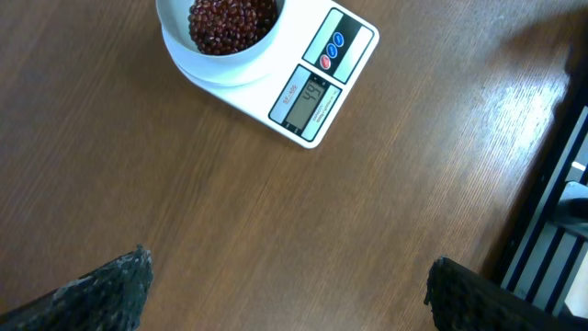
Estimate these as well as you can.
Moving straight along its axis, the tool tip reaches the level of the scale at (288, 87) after 254 millimetres.
